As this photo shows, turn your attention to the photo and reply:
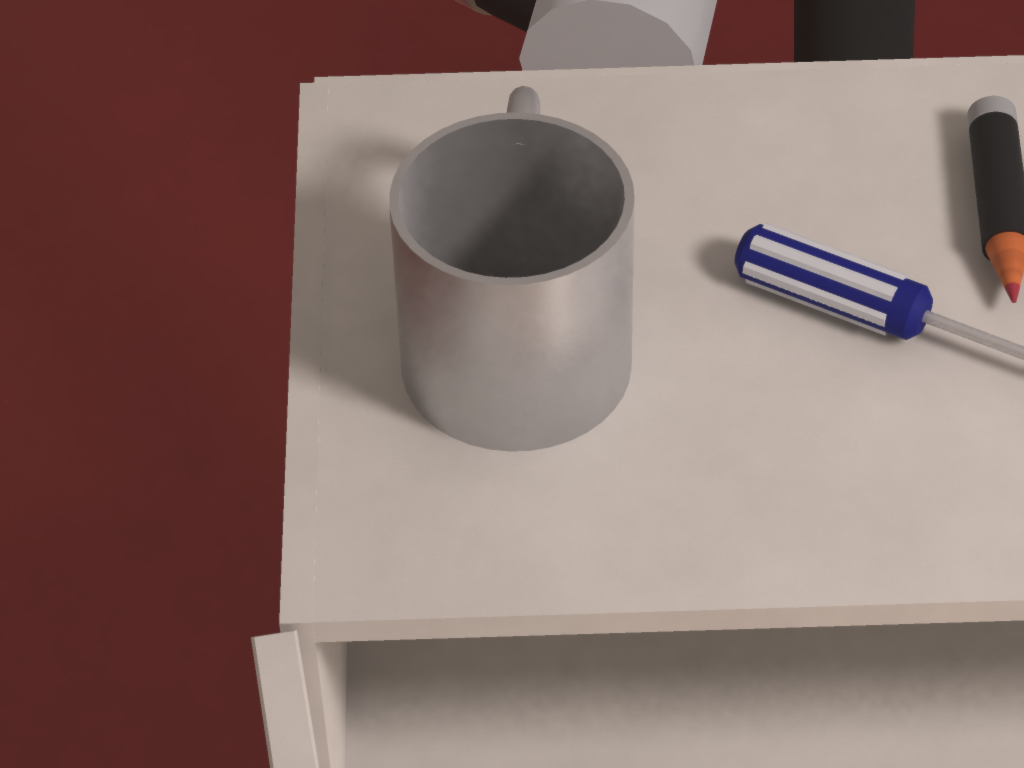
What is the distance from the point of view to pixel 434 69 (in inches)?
124.14

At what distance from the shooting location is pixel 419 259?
84.9cm

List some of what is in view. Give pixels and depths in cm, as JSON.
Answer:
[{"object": "screwdriver", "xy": [847, 286], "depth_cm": 91.8}, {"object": "marker", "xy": [999, 187], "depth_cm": 94.8}]

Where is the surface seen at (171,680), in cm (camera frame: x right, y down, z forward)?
(-31.5, 27.4, 260.3)

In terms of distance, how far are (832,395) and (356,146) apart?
0.198 metres

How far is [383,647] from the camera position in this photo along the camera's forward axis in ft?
3.343

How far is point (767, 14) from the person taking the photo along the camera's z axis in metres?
3.204

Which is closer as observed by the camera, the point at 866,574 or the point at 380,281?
the point at 866,574

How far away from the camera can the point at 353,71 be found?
315.4 cm

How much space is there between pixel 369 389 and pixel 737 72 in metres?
0.197

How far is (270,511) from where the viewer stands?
273.4 centimetres

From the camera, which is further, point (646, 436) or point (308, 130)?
point (308, 130)

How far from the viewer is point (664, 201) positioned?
0.970 meters

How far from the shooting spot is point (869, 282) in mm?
915

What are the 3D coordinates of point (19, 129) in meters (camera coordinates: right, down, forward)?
(-0.542, -0.280, 3.101)

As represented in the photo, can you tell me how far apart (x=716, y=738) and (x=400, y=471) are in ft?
0.572

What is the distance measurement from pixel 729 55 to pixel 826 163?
2.201 metres

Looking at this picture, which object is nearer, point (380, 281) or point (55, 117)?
point (380, 281)
